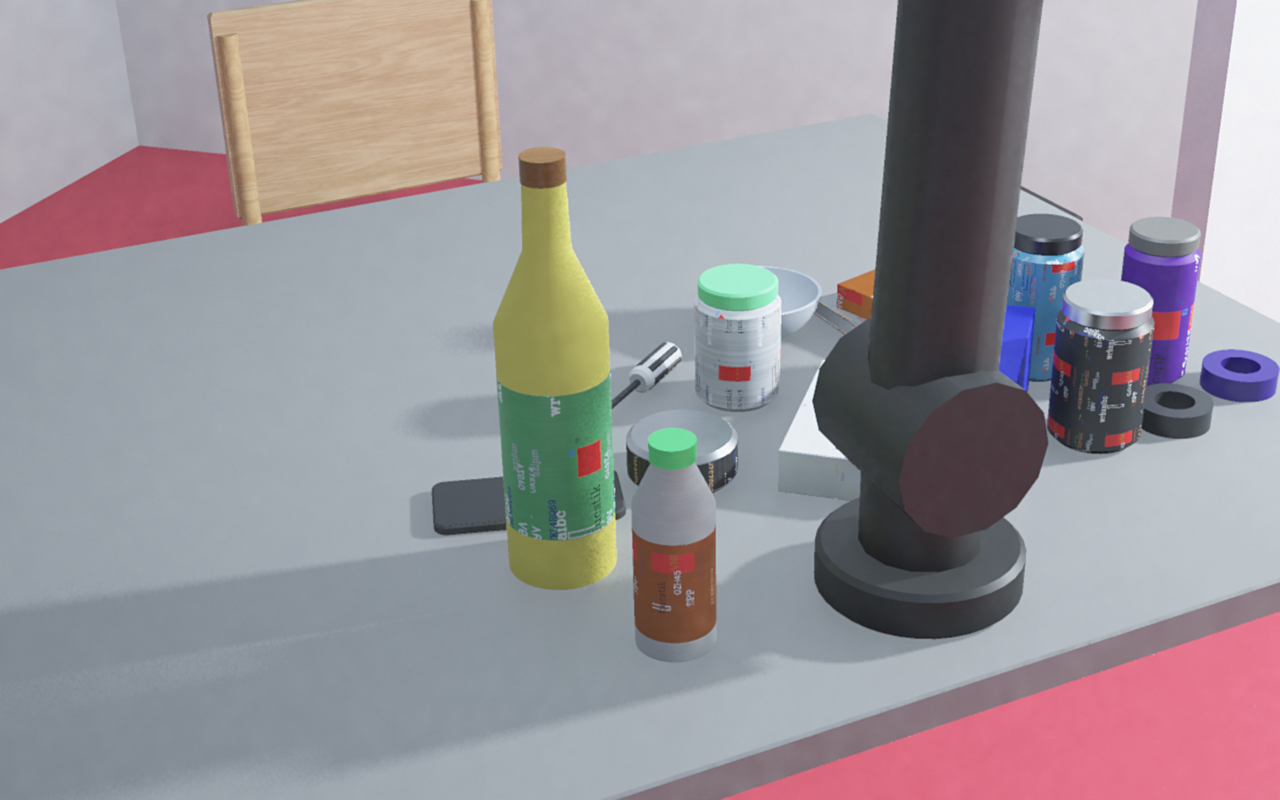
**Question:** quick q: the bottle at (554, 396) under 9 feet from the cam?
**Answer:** yes

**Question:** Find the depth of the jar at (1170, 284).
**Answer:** around 4.6 feet

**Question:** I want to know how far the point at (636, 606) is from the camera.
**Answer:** around 3.7 feet

